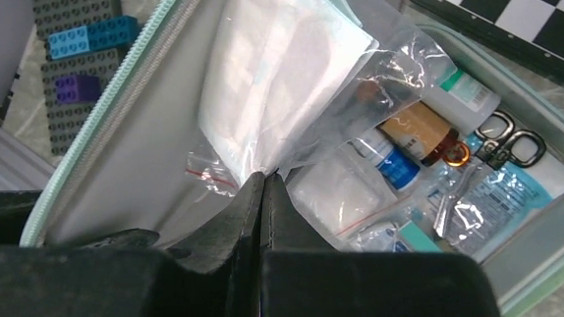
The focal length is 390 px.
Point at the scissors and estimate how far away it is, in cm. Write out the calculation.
Location: (493, 153)
Opposite edges: (437, 211), (523, 130)
Span in the image = sqrt((523 - 437)**2 + (211 - 130)**2) = 118 px
Real span ~ 11.0 cm
Depth = focal length * real span / span in the image = 390 * 11.0 / 118 = 36.4 cm
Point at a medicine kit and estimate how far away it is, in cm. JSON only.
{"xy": [234, 86], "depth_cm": 14.7}
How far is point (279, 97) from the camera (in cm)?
13.5
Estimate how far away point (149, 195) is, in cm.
18.1
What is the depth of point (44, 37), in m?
0.513
